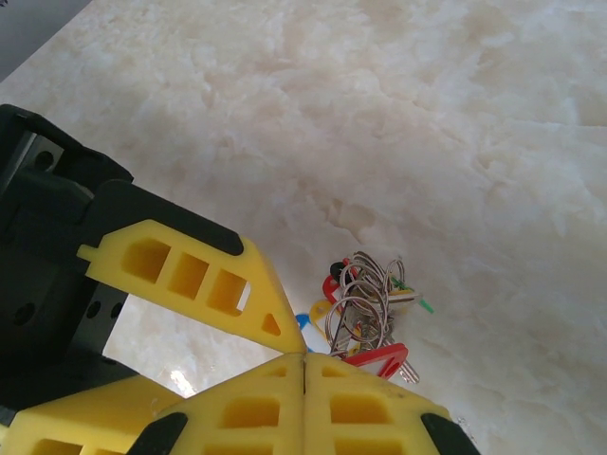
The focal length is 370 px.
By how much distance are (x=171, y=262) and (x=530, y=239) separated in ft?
0.809

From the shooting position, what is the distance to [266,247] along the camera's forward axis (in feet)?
1.002

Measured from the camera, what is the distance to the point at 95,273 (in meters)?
0.094

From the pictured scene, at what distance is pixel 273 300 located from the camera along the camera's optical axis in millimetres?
104

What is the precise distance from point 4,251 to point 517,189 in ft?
0.961

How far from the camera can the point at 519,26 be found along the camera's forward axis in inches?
12.60

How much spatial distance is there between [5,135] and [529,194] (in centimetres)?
29.4

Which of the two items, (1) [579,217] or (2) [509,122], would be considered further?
(2) [509,122]

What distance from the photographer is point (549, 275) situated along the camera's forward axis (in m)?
0.243

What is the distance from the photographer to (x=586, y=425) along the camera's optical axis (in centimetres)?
21.0

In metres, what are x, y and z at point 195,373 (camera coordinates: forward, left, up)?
(0.281, 0.082, -0.107)

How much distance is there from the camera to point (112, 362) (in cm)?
14.1

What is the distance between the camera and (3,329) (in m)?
0.098

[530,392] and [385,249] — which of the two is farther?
[385,249]

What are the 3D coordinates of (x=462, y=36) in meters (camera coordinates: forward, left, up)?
(0.332, -0.142, 0.175)

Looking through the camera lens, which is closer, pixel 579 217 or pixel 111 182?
pixel 111 182

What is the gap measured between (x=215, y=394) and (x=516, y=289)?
0.771 feet

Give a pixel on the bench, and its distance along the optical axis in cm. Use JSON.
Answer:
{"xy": [455, 114], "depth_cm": 30.5}
